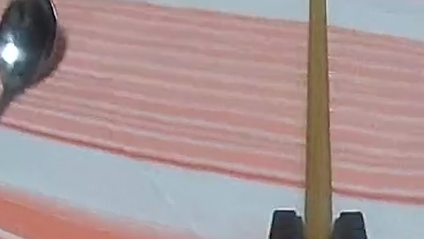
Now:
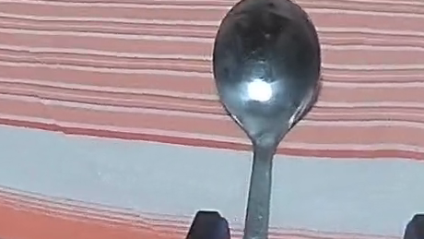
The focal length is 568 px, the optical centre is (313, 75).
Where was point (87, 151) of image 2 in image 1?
[153, 176]
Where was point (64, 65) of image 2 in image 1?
[132, 92]
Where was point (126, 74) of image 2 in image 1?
[193, 107]
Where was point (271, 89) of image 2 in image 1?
moved
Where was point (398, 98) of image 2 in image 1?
out of view
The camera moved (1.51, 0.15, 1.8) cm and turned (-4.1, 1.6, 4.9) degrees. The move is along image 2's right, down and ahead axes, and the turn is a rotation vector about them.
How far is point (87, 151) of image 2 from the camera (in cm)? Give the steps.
In image 1: (153, 176)
Lens distortion: too large to triangulate
Depth ≈ 17.5 cm
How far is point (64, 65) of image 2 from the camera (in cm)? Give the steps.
In image 1: (132, 92)
Lens distortion: too large to triangulate
Depth ≈ 20.0 cm
